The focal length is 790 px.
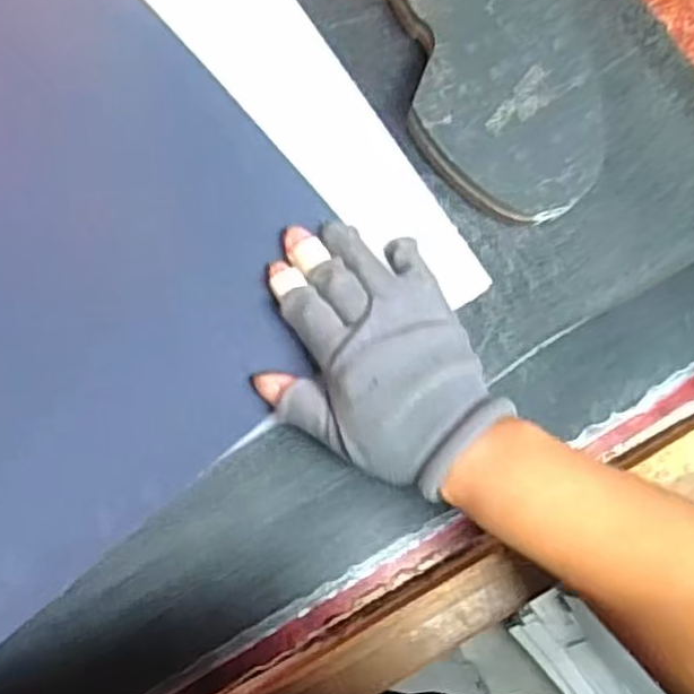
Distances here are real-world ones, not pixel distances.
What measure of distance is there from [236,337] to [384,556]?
0.489 feet

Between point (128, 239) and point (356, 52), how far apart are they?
179 mm

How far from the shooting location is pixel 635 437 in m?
0.490

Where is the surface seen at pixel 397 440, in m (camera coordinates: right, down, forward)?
(0.022, 0.048, 0.398)

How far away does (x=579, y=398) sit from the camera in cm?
48.5

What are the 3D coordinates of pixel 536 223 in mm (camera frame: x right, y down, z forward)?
(102, -66, 500)

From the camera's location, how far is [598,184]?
0.512m

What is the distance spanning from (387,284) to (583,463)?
0.425ft

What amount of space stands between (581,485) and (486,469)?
0.041m

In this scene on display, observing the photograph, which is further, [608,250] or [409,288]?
[608,250]

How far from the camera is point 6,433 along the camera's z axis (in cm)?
41.8

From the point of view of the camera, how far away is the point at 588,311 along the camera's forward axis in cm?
49.6

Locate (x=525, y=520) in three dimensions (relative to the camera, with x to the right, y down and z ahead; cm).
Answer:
(7.6, 8.0, 36.9)

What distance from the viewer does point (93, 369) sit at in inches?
17.04

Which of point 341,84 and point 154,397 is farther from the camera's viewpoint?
point 341,84

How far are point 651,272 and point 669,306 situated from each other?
2.3 cm

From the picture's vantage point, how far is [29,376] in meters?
0.429

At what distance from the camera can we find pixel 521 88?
495mm

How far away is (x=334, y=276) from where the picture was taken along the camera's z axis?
16.80 inches

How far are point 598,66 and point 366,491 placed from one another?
27.3 centimetres
